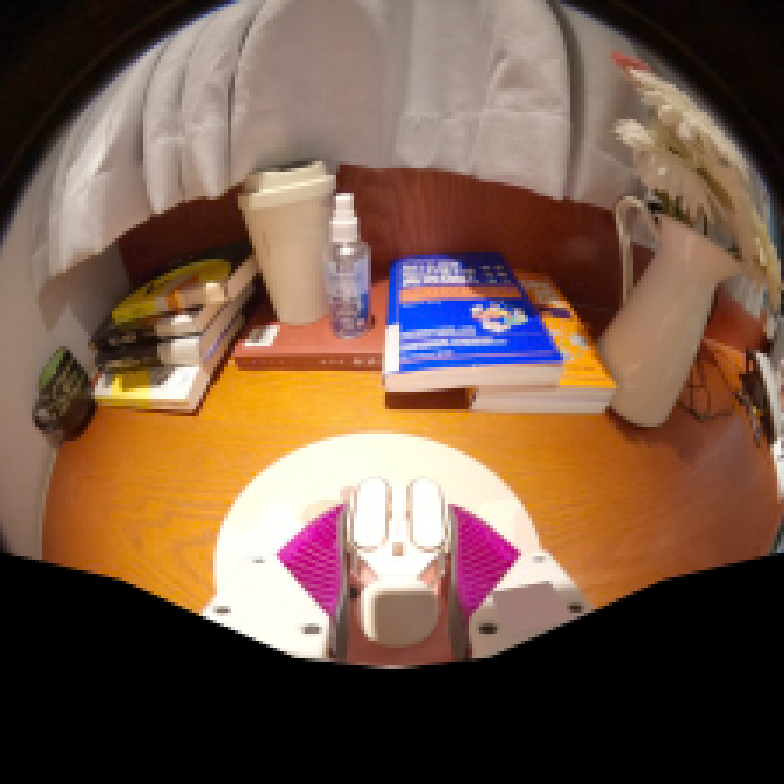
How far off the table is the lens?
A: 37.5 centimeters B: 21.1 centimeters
B: 21.1 centimeters
